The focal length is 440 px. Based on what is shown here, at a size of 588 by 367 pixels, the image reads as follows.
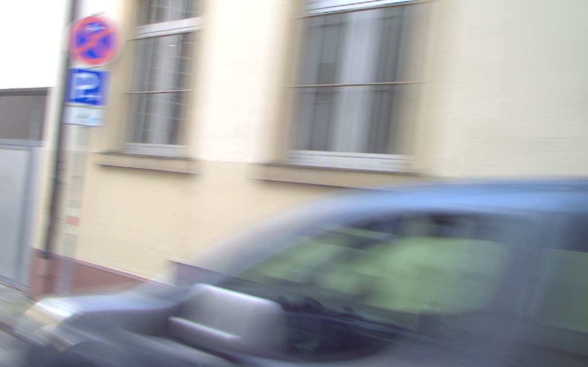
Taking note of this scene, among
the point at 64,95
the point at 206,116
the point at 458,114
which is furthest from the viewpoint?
the point at 64,95

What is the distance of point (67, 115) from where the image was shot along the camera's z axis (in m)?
4.97

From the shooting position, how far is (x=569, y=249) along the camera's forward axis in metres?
1.24

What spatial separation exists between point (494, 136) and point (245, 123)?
215 cm

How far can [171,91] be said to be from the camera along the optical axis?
16.2 feet

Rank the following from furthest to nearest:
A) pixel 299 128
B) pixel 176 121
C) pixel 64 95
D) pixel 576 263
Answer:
pixel 64 95 > pixel 176 121 > pixel 299 128 > pixel 576 263

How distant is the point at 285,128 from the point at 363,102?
29.1 inches

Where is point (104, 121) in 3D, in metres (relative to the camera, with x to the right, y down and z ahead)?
(-2.33, -0.73, 5.27)

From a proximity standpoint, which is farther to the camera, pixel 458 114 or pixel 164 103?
pixel 164 103

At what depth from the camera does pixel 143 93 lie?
5.12 metres

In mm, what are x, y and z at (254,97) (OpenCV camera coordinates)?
(-399, -795, 4331)

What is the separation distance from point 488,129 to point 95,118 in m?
4.01

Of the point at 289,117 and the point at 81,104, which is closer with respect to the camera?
the point at 289,117

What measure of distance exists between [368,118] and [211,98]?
5.40ft

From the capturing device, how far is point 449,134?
3.55 metres

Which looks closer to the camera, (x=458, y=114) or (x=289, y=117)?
(x=458, y=114)

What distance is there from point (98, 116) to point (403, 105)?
3.38 m

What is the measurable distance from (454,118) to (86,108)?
391 cm

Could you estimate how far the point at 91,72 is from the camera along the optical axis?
504 centimetres

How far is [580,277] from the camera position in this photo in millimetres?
1239

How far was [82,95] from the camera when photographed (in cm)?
499

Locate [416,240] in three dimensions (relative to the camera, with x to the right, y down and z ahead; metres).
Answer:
(0.38, 0.17, 1.43)

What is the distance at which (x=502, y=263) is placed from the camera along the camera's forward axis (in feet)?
4.28
